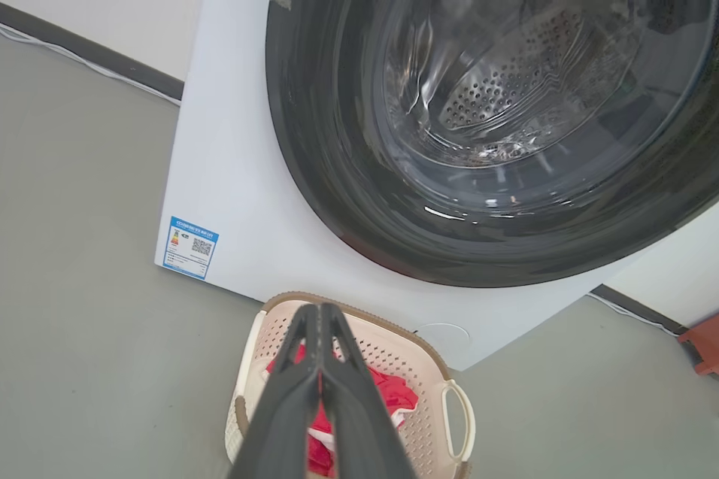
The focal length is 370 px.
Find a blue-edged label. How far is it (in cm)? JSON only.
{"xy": [191, 243], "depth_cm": 54.9}
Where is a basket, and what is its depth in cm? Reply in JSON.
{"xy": [401, 356], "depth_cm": 56.8}
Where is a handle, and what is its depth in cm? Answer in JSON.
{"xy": [462, 457], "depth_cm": 44.7}
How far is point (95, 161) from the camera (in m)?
0.687
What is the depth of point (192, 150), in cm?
43.9
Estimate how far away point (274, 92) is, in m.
0.355
